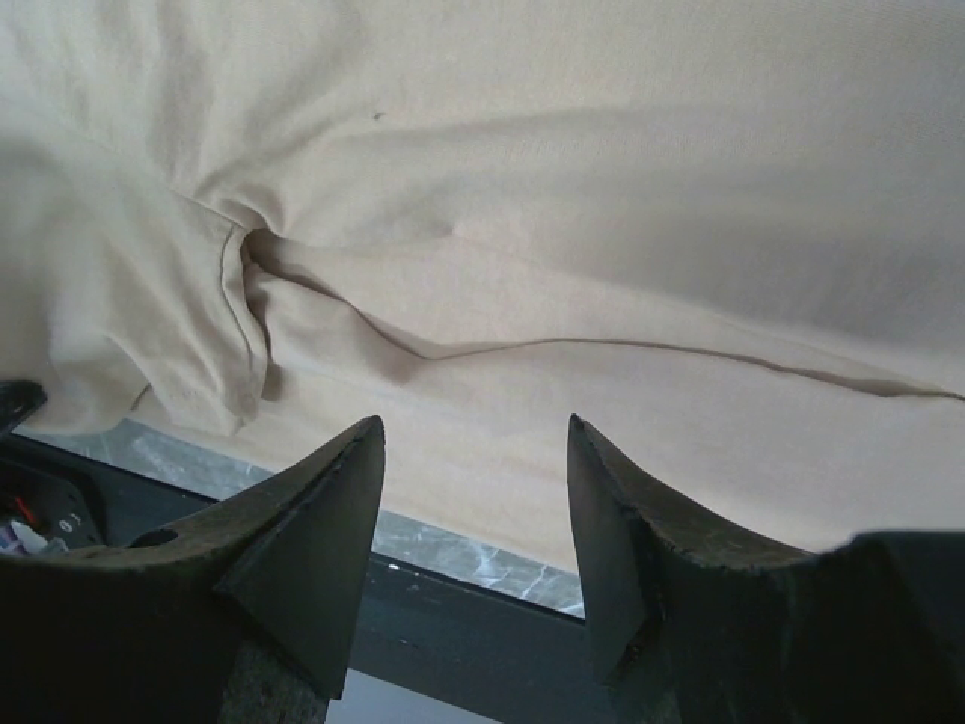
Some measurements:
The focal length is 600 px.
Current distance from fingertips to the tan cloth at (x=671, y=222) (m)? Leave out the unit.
0.089
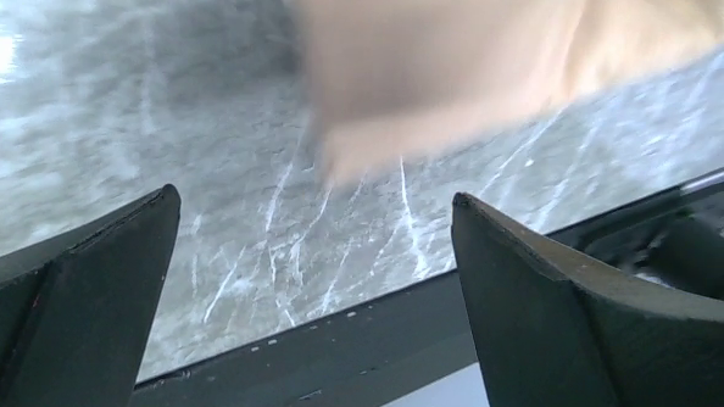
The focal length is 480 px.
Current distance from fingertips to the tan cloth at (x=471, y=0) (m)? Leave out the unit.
0.140
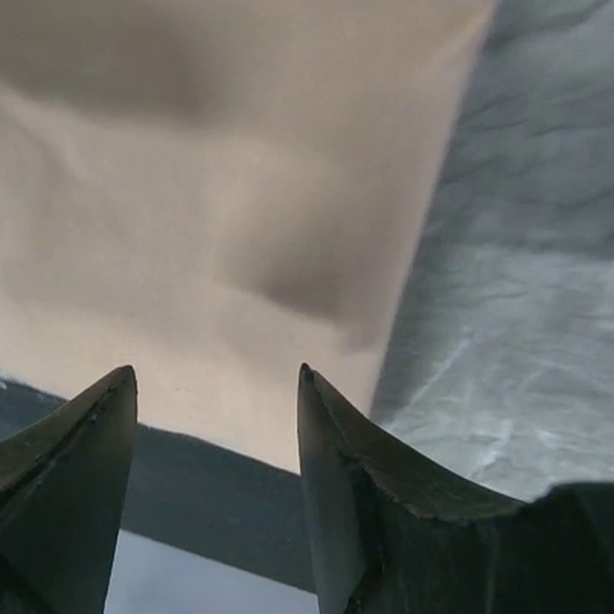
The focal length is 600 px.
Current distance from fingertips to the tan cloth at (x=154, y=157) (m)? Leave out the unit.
0.077
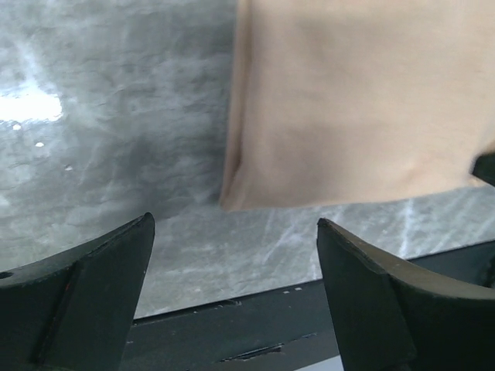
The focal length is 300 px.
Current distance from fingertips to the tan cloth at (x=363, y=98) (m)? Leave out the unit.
0.109
